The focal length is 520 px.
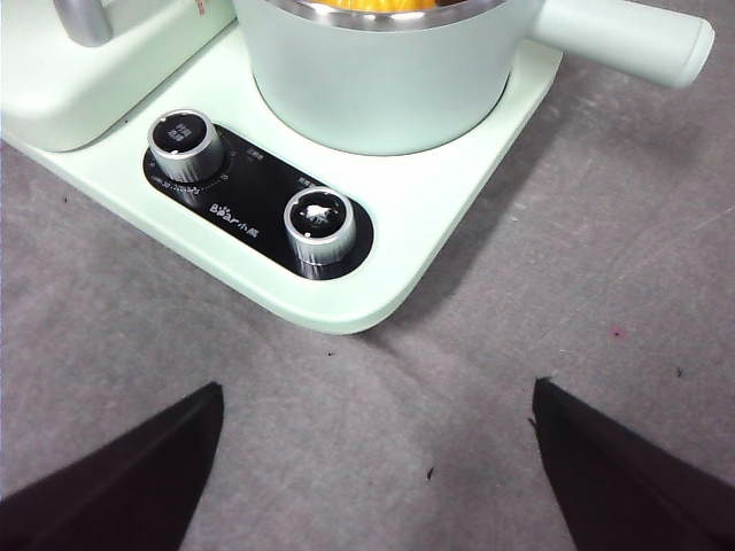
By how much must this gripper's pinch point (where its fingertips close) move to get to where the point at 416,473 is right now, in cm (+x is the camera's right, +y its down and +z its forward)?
(1.9, 7.2, 13.9)

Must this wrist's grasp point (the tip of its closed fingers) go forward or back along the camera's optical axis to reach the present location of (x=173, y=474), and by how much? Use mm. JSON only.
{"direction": "back", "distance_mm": 25}

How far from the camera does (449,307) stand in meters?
0.30

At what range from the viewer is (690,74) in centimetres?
23.8

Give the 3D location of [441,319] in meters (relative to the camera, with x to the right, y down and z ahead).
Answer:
(0.038, 0.027, 0.300)

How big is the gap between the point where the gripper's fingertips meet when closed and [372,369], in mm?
165

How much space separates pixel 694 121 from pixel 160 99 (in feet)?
1.17

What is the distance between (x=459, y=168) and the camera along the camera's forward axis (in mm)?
279

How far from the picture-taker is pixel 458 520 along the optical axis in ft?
0.83

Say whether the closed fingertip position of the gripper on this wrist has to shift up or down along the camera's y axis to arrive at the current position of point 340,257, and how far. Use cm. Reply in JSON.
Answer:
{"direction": "up", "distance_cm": 3.7}

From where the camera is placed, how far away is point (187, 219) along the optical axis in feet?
0.86

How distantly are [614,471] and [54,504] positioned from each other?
8.6 cm

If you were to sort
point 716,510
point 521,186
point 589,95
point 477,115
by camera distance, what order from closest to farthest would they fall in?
1. point 716,510
2. point 477,115
3. point 521,186
4. point 589,95

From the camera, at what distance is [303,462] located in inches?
10.41

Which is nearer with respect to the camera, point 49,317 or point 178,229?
point 178,229

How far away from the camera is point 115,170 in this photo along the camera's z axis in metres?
0.28

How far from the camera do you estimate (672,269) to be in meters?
0.32

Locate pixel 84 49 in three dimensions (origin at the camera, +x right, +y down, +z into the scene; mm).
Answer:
(-151, -116, 269)

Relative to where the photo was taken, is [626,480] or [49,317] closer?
[626,480]

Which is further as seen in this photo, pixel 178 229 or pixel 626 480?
pixel 178 229

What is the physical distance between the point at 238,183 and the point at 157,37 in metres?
0.10

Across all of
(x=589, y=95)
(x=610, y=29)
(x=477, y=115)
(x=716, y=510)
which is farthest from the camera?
(x=589, y=95)

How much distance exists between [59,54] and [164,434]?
256 mm

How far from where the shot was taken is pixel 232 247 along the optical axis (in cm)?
25.6

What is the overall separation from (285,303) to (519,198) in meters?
0.18

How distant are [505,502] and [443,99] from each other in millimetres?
201

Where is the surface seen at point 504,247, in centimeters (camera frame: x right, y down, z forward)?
(8.0, -1.6, 32.3)
